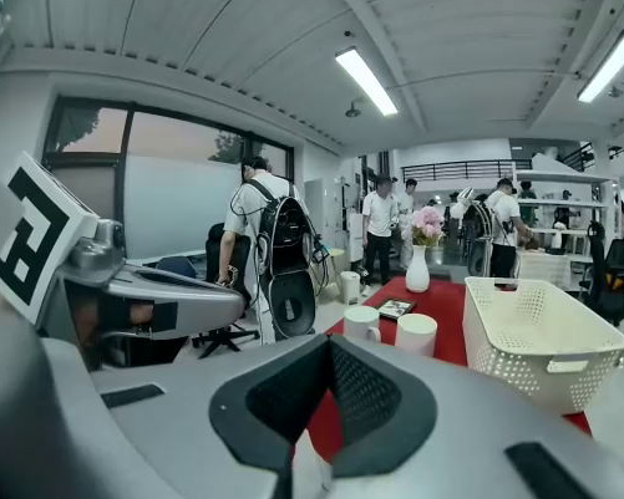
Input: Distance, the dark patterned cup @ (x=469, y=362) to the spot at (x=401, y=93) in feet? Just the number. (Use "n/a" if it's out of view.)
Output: n/a
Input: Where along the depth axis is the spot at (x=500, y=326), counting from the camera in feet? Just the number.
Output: 1.2
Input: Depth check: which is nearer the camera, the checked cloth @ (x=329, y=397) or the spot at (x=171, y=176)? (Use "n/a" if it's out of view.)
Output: n/a
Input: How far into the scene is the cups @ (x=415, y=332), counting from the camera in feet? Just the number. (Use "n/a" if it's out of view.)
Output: 1.0
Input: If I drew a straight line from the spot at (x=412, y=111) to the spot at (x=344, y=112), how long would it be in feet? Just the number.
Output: 3.5
